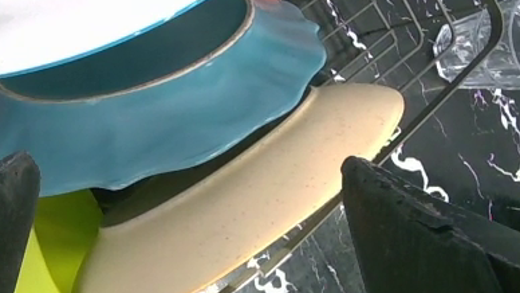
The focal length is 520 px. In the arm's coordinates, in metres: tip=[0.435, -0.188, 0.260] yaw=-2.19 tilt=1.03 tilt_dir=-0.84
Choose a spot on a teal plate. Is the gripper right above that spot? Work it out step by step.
Teal plate: pixel (156, 111)
Going straight down, the gripper lands at: (139, 161)
Offset right in the image: about 0.007 m
Offset up in the image: about 0.021 m
Image right, in the arm's axes = (cos(yaw), sin(yaw)) = (cos(-2.19), sin(-2.19)) = (-0.580, -0.814)
Image up, in the arm's axes = (-sin(yaw), cos(yaw)) = (0.814, -0.580)
Move = offset right * image right + offset up * image up = 0.007 * (-0.580, -0.814) + 0.021 * (0.814, -0.580) = (0.013, -0.018) m
Goal = tip + move = (0.435, -0.188) + (0.013, -0.018) = (0.448, -0.206) m
Distance to move = sqrt(0.013^2 + (-0.018)^2) = 0.022 m
Lined up (within 0.02 m)? 0.022 >= 0.02, so no
